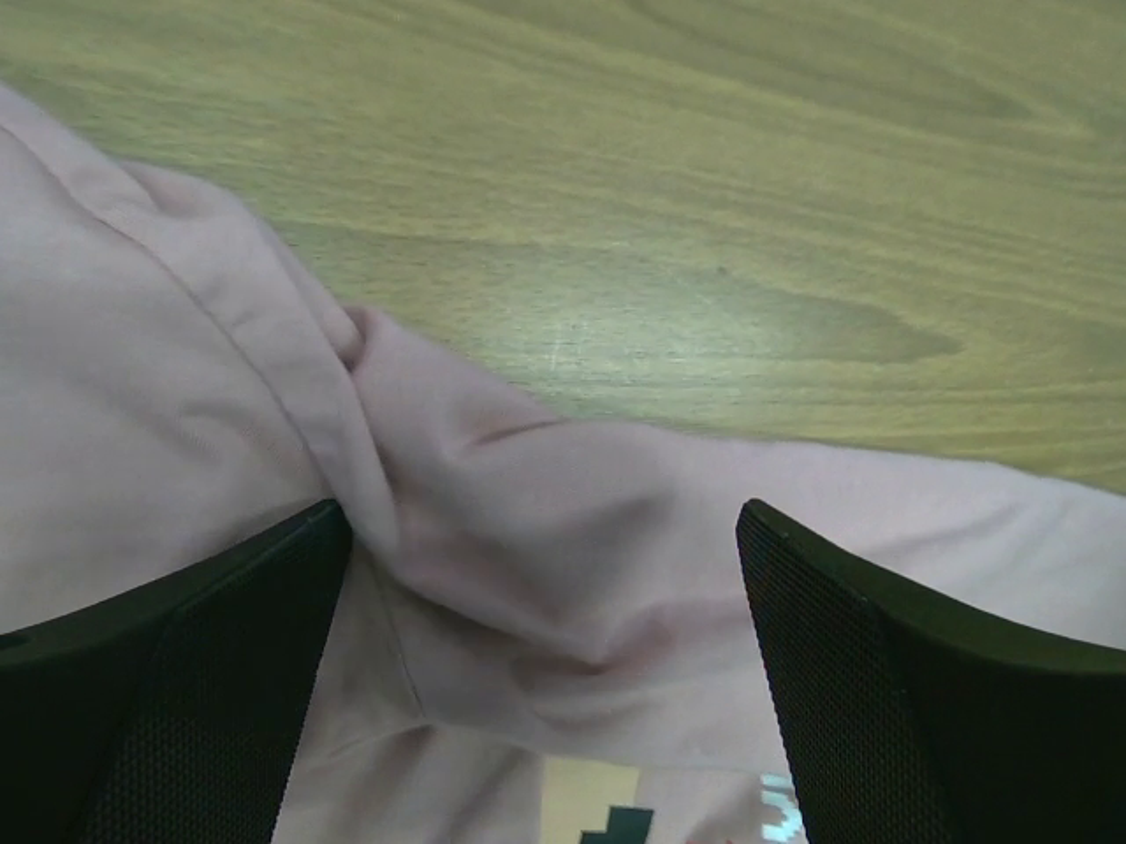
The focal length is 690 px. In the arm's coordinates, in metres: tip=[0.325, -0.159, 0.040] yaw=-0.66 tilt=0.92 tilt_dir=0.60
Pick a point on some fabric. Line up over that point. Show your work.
Fabric: pixel (546, 602)
Where the gripper would land: (520, 509)
Offset right in the image ~ 0.008 m
Offset up in the image ~ -0.023 m
Image right, in the arm's axes = (cos(yaw), sin(yaw)) = (cos(-0.66), sin(-0.66)) = (0.790, -0.613)
Image up, in the arm's axes = (-sin(yaw), cos(yaw)) = (0.613, 0.790)
Move = offset right * image right + offset up * image up = 0.008 * (0.790, -0.613) + (-0.023) * (0.613, 0.790) = (-0.008, -0.023) m
Target = tip + move = (0.325, -0.159) + (-0.008, -0.023) = (0.317, -0.182) m
Length of the move = sqrt((-0.008)**2 + (-0.023)**2) = 0.024 m
Lined up already (within 0.02 m)? 0.024 >= 0.02, so no
